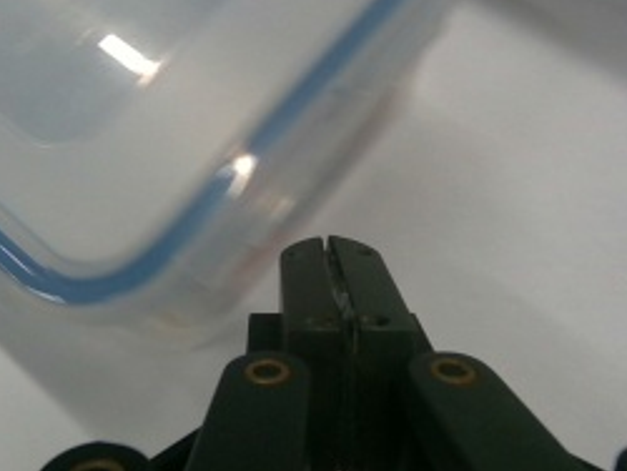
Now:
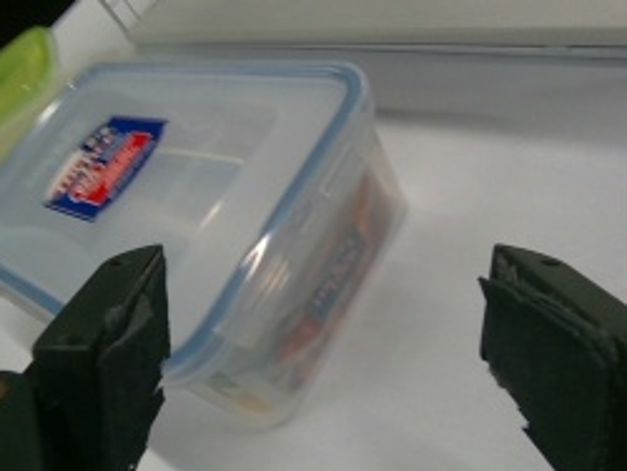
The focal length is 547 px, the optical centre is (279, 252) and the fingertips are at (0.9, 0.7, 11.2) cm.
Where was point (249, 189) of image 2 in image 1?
[244, 35]
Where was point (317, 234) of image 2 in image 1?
[331, 146]
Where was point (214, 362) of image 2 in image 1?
[167, 304]
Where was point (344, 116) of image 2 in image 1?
out of view
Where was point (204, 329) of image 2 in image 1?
[155, 255]
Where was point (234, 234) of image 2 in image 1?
[209, 110]
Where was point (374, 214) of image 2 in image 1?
[385, 109]
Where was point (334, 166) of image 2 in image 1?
[384, 56]
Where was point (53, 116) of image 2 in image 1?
out of view
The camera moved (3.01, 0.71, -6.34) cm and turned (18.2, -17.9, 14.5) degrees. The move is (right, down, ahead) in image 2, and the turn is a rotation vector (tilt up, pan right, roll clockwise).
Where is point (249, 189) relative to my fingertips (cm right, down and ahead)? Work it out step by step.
Match in image 1: (244, 35)
Lens distortion: small
Without the rotation = (244, 35) rotated by (-18.2, 17.9, -14.5) degrees = (384, 210)
Parallax in x = 384 - 249 = 135 px
Pixels from centre = 384 - 279 = 105 px
Depth = (focal length * move right - pixels from centre * move ahead) / parallax = (547 * 3.01 - 105 * (-6.34)) / 135 = (1646.47 - (-665.7)) / 135 = 2312.17 / 135 = 17.1 cm
Right of the camera = (x - centre x) * depth / focal length = (249 - 279) * 17.1 / 547 = -0.9 cm
Down from the camera = (y - centre y) * depth / focal length = (189 - 252) * 17.1 / 547 = -2.0 cm
From the fingertips = (right, down, depth) - fingertips = (-0.9, -2.0, 17.1) - (0.9, 0.7, 11.2) = (-1.8, -2.7, 5.9) cm
Is that point where the fingertips would close? no
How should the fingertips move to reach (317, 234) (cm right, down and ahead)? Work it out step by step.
Match in image 1: (331, 146)
Lens distortion: small
Without the rotation = (331, 146) rotated by (-18.2, 17.9, -14.5) degrees = (504, 286)
Parallax in x = 504 - 317 = 187 px
Pixels from centre = 504 - 279 = 225 px
Depth = (focal length * move right - pixels from centre * move ahead) / parallax = (547 * 3.01 - 225 * (-6.34)) / 187 = (1646.47 - (-1426.5)) / 187 = 3072.97 / 187 = 16.4 cm
Right of the camera = (x - centre x) * depth / focal length = (317 - 279) * 16.4 / 547 = 1.1 cm
Down from the camera = (y - centre y) * depth / focal length = (234 - 252) * 16.4 / 547 = -0.5 cm
From the fingertips = (right, down, depth) - fingertips = (1.1, -0.5, 16.4) - (0.9, 0.7, 11.2) = (0.2, -1.2, 5.2) cm
Is that point where the fingertips would close? no
